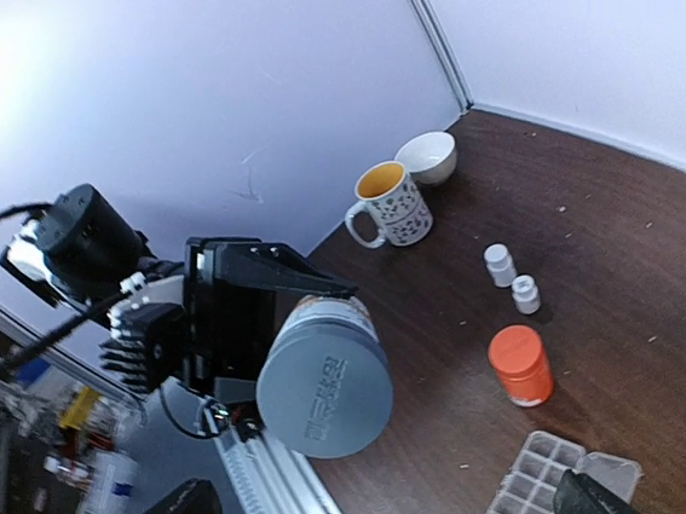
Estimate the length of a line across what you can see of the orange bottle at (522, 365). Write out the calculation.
Physical span ≈ 4.9 cm
Edges: (500, 377), (546, 354)
Apparent span = √((546 − 500)² + (377 − 354)²) = 51 px
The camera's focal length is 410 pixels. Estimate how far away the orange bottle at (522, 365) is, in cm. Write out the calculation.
Depth = focal length × physical span / apparent span = 410 × 4.9 / 51 = 39.4 cm
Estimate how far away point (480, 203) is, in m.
0.665
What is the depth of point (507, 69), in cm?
71.8
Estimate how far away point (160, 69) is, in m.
0.545
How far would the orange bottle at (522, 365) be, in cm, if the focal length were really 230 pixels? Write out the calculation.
Depth = focal length × physical span / apparent span = 230 × 4.9 / 51 = 22.1 cm
